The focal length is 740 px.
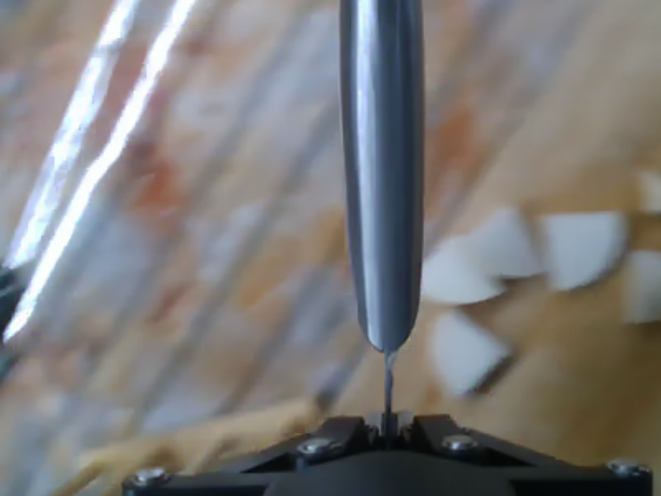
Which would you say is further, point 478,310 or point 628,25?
point 478,310

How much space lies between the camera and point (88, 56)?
0.422 meters

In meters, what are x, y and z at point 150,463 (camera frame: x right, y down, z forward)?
(-0.100, 0.121, 0.437)

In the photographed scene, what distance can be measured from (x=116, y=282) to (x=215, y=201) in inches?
3.18

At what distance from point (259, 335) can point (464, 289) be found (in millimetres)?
130

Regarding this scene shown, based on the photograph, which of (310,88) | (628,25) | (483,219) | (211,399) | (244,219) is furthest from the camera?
(211,399)

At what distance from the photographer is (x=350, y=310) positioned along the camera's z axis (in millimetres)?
401

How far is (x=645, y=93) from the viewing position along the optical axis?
0.318 metres

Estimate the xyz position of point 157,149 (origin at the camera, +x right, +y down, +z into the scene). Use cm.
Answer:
(-9.4, -5.5, 41.9)

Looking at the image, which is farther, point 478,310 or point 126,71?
point 126,71

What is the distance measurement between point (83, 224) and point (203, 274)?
0.257 ft

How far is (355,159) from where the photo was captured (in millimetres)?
148

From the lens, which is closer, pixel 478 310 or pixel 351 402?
pixel 478 310

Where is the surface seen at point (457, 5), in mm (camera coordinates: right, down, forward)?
(61, -117, 352)

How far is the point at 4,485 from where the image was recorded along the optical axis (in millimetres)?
501

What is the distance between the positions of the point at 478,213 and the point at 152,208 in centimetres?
18.6

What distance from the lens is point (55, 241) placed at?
453 mm

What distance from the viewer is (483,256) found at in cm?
34.0

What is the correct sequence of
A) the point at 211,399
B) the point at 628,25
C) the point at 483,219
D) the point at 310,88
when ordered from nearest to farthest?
the point at 628,25 → the point at 483,219 → the point at 310,88 → the point at 211,399

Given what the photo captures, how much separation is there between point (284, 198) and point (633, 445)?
21.5 cm

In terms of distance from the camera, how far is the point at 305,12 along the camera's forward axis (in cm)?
37.7

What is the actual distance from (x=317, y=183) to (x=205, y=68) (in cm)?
8.6

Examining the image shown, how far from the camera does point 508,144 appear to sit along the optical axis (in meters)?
0.342
